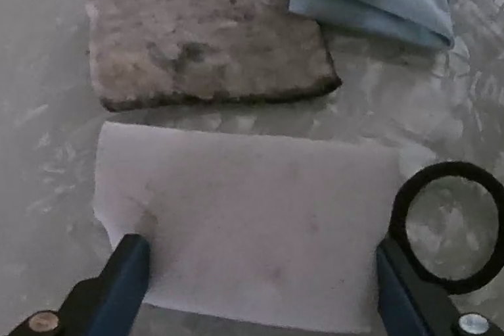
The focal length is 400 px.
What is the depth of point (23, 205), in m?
0.132
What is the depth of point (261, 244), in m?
0.119
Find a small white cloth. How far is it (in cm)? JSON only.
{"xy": [259, 228], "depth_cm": 12.0}
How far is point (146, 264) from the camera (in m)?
0.114
